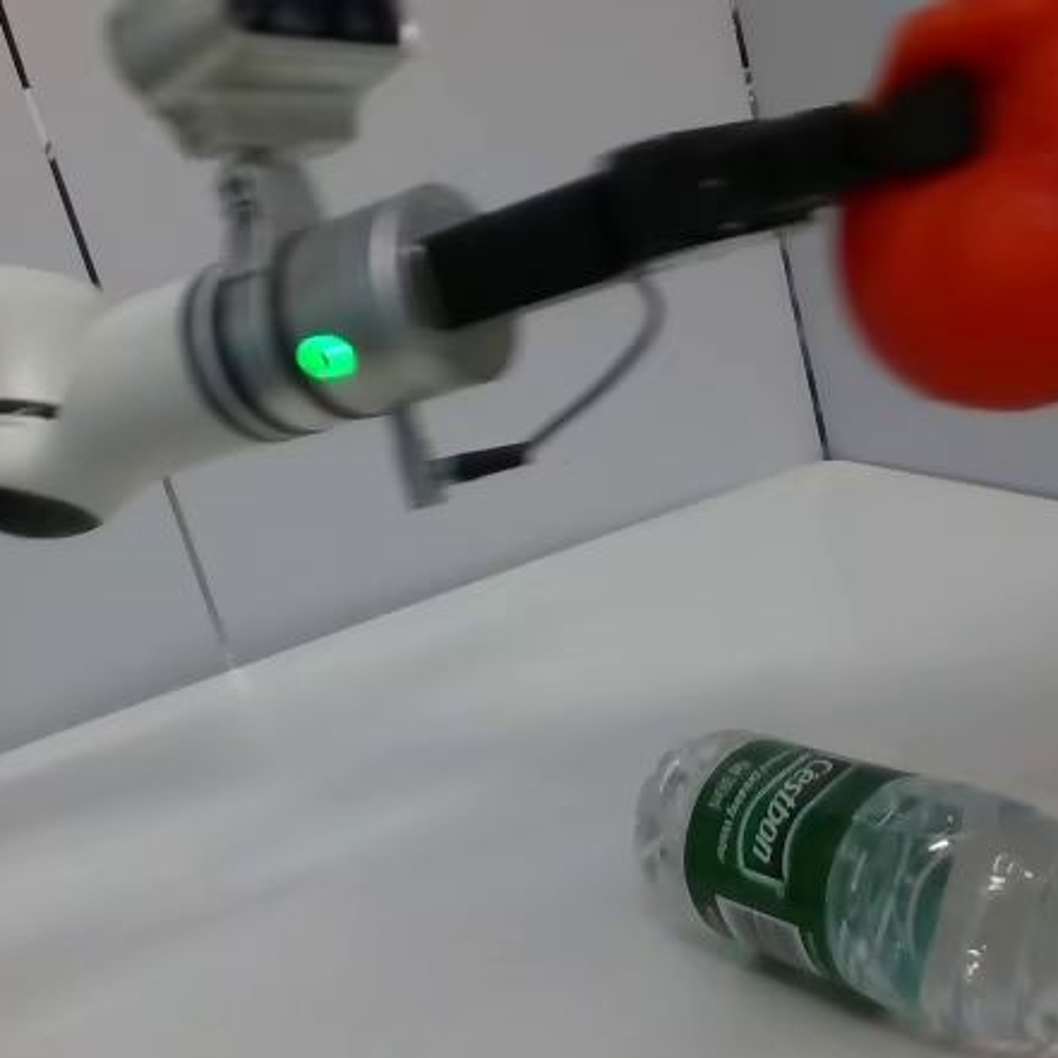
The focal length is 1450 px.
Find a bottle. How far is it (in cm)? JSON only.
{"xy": [970, 912], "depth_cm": 34.8}
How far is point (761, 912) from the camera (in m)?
0.395
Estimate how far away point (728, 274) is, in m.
0.903
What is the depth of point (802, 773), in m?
0.401
